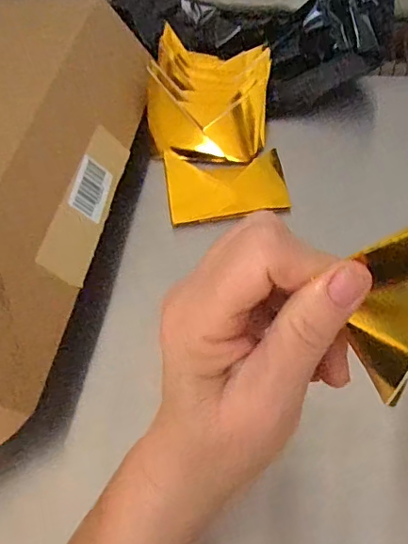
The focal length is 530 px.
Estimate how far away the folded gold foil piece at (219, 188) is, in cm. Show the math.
Opposite edges: (166, 189), (282, 172)
Physical size ~ 10.0 cm
Size in the image = sqrt((282 - 166)**2 + (189 - 172)**2) = 117 px
Depth = focal length * physical size / size in the image = 530 * 10.0 / 117 = 45.3 cm
